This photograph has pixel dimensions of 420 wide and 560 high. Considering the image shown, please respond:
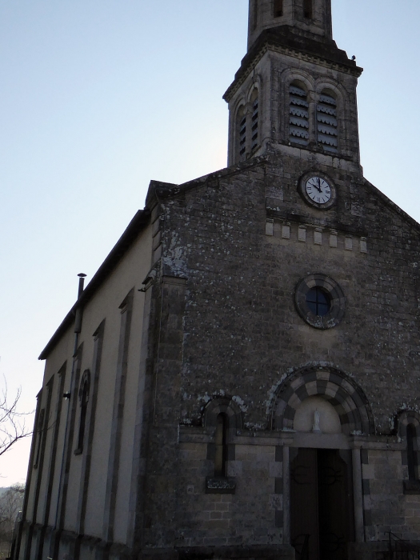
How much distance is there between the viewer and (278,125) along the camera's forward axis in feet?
52.8

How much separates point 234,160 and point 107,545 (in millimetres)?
11075

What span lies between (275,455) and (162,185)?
642 cm

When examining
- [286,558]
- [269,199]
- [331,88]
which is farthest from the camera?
[331,88]

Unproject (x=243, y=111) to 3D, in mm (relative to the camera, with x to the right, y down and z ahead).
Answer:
(1029, -5169, 18196)

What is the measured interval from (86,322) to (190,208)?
9070mm

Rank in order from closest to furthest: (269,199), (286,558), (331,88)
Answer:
(286,558)
(269,199)
(331,88)

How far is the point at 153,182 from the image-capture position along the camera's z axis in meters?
13.7

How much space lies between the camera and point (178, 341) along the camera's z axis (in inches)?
499

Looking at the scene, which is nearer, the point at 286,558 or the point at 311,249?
the point at 286,558

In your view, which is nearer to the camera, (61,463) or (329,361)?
(329,361)

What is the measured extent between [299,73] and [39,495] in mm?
18290

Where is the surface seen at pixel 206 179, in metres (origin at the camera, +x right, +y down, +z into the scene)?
(-0.07, -2.37, 14.06)

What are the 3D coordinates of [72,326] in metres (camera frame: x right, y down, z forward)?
(-5.35, 1.81, 23.77)

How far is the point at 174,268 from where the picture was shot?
43.1 ft

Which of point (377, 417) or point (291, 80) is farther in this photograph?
point (291, 80)

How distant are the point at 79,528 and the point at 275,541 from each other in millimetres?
5910

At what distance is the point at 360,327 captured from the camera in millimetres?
14789

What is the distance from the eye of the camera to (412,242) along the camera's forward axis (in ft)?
53.4

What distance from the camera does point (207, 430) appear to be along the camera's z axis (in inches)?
489

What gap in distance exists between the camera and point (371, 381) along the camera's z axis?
47.5 ft

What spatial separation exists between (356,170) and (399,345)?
4.99m

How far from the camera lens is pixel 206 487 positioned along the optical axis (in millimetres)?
12142
